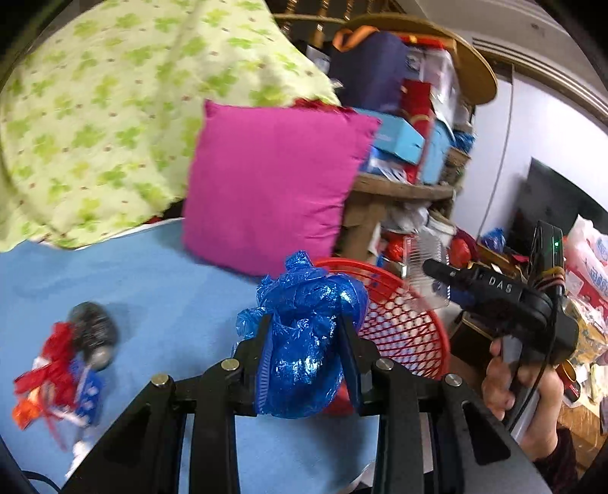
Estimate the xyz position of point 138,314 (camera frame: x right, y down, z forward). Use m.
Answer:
(-0.304, 0.099, 0.344)

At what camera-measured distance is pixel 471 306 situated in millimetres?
206

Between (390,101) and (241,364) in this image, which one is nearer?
(241,364)

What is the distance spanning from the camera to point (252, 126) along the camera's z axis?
0.391m

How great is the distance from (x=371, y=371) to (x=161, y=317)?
39.9 cm

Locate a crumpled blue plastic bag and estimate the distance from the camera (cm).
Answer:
[304,342], 11.0 cm

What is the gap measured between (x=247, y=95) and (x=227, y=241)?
45.5cm

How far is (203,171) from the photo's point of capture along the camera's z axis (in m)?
0.426

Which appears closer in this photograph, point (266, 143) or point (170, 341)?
point (170, 341)

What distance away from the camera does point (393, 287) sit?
364 mm

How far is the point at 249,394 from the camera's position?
0.066m

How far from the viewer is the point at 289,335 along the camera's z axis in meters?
0.113

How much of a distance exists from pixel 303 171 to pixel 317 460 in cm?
44.4

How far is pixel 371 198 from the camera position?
0.634 metres

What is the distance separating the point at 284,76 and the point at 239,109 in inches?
9.13

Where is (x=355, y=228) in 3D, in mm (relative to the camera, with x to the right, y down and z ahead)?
(155, -95, 678)

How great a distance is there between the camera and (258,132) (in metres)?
0.387

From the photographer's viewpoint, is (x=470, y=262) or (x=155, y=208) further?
(x=470, y=262)
